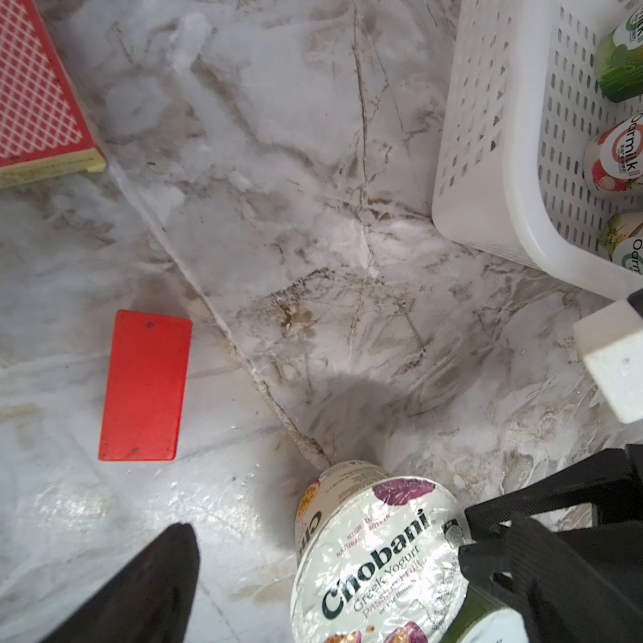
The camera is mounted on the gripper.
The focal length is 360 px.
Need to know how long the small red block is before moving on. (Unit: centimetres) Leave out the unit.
5.6

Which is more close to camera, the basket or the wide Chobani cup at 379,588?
basket

